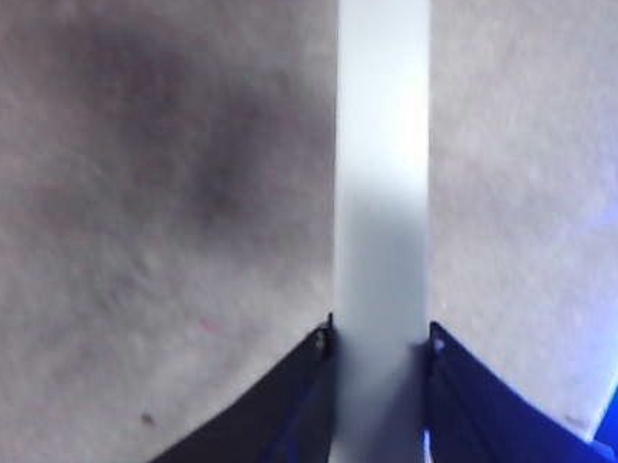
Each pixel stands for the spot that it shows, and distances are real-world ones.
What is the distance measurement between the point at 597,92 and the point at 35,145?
8.21 inches

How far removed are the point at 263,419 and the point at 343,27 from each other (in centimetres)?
6.4

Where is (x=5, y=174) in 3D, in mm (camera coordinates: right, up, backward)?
(-114, 22, -261)

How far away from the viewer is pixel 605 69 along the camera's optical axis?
0.220 metres

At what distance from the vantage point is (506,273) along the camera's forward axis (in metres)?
0.229

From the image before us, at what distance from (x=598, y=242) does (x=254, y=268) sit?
0.411ft

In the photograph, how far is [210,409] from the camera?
0.823ft

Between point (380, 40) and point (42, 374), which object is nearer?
point (380, 40)

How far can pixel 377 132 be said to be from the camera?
0.360ft

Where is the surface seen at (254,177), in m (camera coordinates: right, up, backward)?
(-0.020, 0.020, -0.244)

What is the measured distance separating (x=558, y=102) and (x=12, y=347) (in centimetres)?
22.4

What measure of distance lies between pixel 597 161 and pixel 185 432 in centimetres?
18.1

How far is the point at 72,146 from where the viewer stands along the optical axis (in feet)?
0.839

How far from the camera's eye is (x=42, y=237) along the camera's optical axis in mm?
259

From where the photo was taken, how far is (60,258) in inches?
10.18

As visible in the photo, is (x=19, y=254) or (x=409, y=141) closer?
(x=409, y=141)

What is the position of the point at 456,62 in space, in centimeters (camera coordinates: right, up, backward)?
(5.3, 6.1, -22.9)

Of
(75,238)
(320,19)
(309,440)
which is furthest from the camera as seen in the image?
(75,238)

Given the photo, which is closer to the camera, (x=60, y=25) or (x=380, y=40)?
(x=380, y=40)

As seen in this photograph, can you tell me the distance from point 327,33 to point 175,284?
109 millimetres

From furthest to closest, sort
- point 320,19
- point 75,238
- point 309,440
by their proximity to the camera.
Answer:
point 75,238, point 320,19, point 309,440

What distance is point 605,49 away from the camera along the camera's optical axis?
220 millimetres

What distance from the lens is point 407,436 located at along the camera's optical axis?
115 mm
